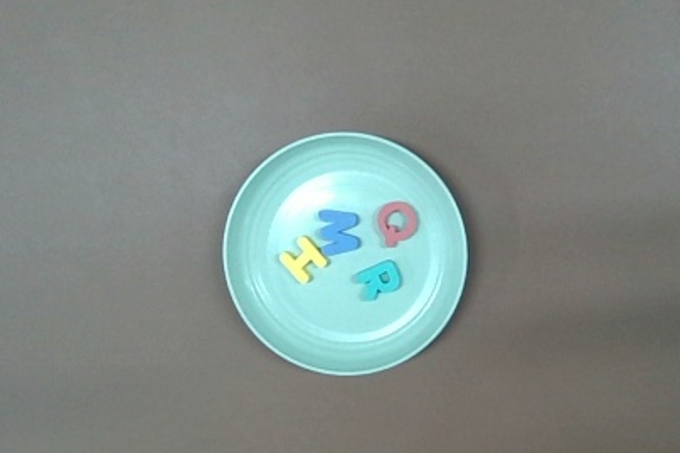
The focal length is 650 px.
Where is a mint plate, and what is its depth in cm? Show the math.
Position in the image: (357, 339)
Endpoints: (223, 254), (468, 254)
Span in pixels = 468 - 223 = 245 px
Physical span ≈ 20.2 cm
Depth = focal length · physical span / span in pixels = 650 · 20.2 / 245 = 53.6 cm
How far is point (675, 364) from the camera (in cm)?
57.2
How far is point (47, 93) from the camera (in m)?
0.54
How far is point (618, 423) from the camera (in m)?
0.58
